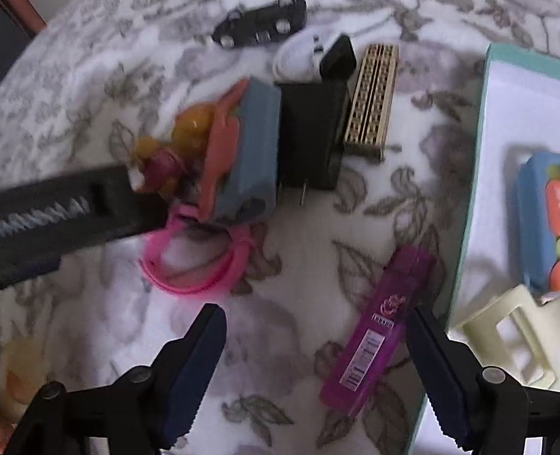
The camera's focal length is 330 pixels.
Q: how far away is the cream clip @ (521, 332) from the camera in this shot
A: 10.7 centimetres
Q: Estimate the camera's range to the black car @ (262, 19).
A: 20.0 centimetres
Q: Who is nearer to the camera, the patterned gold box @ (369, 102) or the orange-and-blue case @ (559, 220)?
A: the orange-and-blue case
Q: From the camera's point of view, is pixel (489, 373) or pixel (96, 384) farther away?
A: pixel (96, 384)
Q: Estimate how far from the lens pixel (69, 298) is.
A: 19.5 centimetres
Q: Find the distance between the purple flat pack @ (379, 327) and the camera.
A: 12.7 centimetres
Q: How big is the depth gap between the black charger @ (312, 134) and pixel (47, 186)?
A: 7.3 centimetres
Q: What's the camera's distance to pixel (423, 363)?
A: 8.5 centimetres
